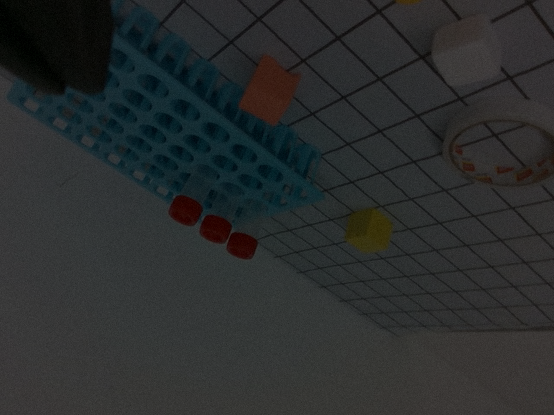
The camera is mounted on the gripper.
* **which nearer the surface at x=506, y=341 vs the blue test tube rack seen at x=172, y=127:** blue test tube rack seen at x=172, y=127
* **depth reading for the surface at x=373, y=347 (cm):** 84.6
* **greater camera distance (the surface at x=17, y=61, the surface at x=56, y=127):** surface at x=56, y=127
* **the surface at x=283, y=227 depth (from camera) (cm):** 67.2
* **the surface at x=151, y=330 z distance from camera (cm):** 63.2
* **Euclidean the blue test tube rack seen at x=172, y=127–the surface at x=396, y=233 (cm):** 27.6
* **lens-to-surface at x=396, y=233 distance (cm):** 59.1
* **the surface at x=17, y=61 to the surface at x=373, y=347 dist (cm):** 81.8
